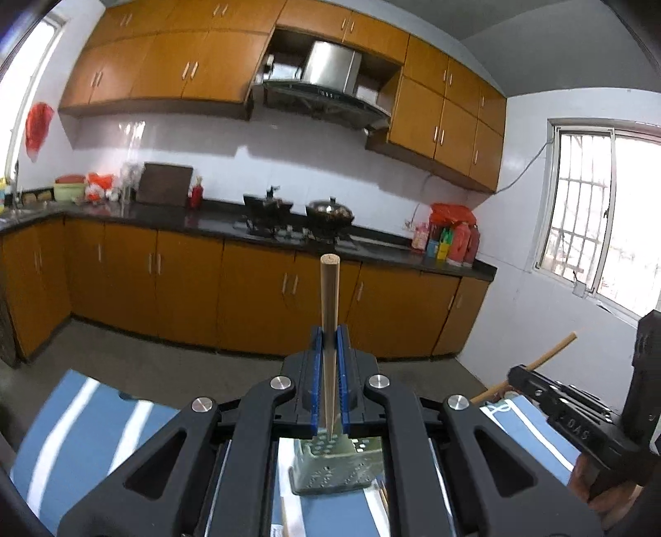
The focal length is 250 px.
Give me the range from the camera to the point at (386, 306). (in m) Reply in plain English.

Roughly 1.6 metres from the viewpoint.

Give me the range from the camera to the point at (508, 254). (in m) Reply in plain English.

Depth: 1.7 metres.

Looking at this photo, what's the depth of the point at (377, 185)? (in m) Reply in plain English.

Its depth is about 1.9 metres.

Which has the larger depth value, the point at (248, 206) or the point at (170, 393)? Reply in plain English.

The point at (248, 206), I'd say.

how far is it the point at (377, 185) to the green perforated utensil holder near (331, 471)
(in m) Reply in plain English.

Around 2.0 metres.

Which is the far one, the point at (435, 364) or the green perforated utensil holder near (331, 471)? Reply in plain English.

The more distant is the point at (435, 364).

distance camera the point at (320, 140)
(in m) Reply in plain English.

1.7 metres, roughly.

